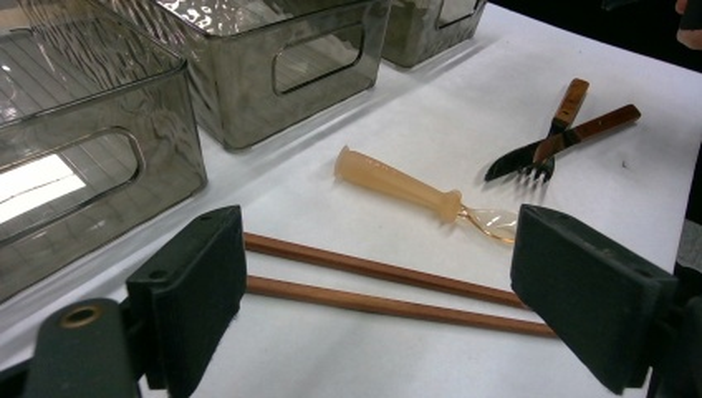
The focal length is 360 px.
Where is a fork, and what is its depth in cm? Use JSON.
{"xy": [562, 121], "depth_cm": 29.3}
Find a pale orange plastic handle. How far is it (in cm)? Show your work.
Position in the image: (360, 169)
Edges: (336, 160), (459, 209)
Size in the image = √((459 − 336)² + (209 − 160)²) = 132 px
Actual size ≈ 8.1 cm
Distance = focal length × actual size ÷ size in the image = 360 × 8.1 ÷ 132 = 22.1 cm
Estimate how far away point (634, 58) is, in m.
0.439
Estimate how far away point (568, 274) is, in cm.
7.6
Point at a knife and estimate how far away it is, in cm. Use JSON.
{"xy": [515, 161], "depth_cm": 25.4}
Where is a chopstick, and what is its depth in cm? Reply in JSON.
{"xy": [264, 286], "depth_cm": 16.7}
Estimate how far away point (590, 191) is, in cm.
25.1
